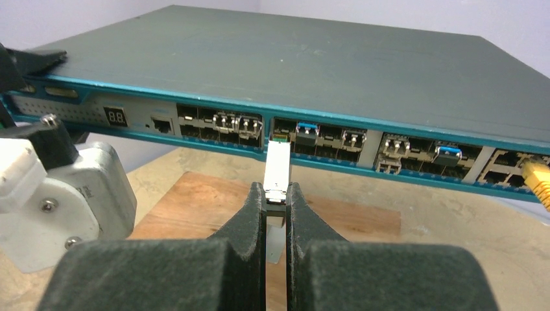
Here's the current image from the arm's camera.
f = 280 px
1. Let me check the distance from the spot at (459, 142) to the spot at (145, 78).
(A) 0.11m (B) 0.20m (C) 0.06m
(B) 0.20m
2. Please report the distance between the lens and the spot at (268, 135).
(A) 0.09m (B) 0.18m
(B) 0.18m
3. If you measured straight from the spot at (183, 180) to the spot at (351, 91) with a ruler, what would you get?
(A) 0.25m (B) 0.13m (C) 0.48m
(C) 0.48m
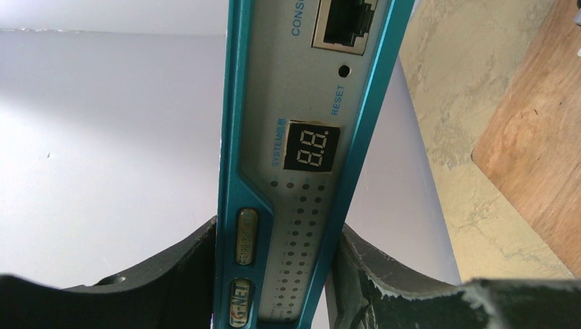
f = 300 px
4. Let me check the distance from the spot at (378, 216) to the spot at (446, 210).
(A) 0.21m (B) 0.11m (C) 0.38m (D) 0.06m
(B) 0.11m
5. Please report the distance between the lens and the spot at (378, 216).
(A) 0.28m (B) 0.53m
(B) 0.53m
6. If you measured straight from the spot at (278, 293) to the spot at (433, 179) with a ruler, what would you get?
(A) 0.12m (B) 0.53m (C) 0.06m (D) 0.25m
(B) 0.53m
